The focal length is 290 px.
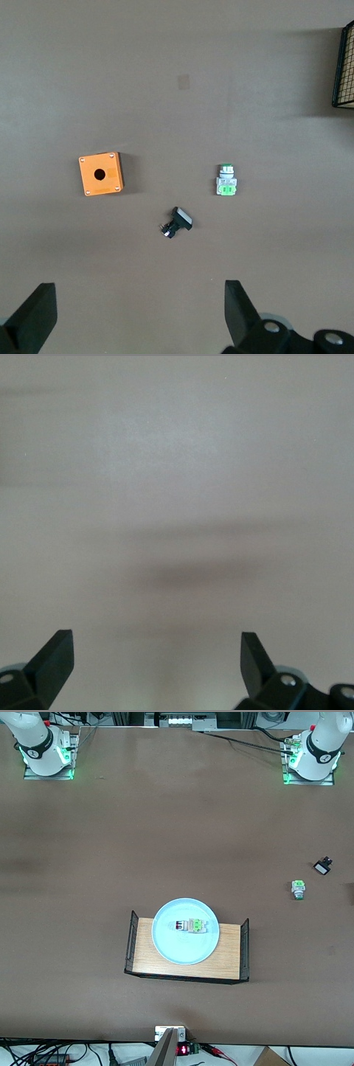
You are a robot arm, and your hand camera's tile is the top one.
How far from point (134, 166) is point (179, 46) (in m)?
0.260

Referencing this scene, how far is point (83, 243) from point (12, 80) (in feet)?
1.239

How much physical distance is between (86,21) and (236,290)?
0.604m

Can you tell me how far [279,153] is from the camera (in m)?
0.616

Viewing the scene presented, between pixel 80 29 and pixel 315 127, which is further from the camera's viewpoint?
pixel 315 127

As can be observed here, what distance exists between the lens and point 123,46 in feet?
1.889

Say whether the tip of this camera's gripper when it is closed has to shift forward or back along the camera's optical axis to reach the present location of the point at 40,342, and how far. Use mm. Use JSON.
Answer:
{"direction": "back", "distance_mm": 38}

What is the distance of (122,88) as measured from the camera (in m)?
0.585

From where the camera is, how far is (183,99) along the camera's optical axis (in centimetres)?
59.3

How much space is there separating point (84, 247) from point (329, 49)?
2.165ft

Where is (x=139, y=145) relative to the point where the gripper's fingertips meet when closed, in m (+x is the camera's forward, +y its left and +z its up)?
(0.437, 0.060, 0.130)

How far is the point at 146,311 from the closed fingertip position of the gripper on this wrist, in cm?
54.2

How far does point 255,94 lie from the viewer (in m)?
0.600

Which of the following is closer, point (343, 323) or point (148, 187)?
point (148, 187)

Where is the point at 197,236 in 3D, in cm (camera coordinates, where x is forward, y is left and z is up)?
(62.9, -4.5, -13.0)

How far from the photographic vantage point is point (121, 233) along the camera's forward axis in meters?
0.620

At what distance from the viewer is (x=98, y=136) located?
59.3cm

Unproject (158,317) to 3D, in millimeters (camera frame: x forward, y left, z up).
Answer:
(647, 42, -322)

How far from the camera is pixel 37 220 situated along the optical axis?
608 mm

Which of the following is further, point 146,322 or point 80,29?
point 146,322

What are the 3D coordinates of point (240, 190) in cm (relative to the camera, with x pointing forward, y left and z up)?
(62.1, -13.6, -3.0)

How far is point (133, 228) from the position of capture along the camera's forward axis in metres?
0.620

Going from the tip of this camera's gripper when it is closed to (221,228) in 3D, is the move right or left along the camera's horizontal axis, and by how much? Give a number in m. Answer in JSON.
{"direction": "right", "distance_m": 0.117}

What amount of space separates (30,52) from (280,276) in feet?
2.360

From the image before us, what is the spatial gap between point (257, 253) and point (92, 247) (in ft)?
1.194
